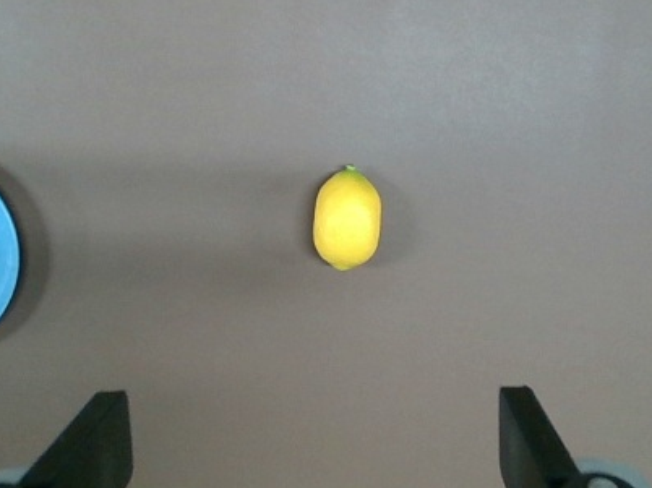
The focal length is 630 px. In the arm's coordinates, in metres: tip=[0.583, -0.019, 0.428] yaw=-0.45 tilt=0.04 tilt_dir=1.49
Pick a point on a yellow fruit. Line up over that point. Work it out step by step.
Yellow fruit: at (347, 209)
Going straight down, the gripper lands at: (346, 201)
Gap right in the image ≈ 0.001 m
Gap up in the image ≈ -0.007 m
Image right, in the arm's axes = (cos(yaw), sin(yaw)) = (cos(-0.45), sin(-0.45)) = (0.900, -0.435)
Image up, in the arm's axes = (-sin(yaw), cos(yaw)) = (0.435, 0.900)
Move = gap right × image right + gap up × image up = 0.001 × (0.900, -0.435) + (-0.007) × (0.435, 0.900) = (-0.002, -0.007) m
Goal = tip + move = (0.583, -0.019) + (-0.002, -0.007) = (0.581, -0.026) m
Length of the move = √((-0.002)² + (-0.007)²) = 0.007 m
Lined up to begin with (within 0.02 m)? 0.007 < 0.02, so yes
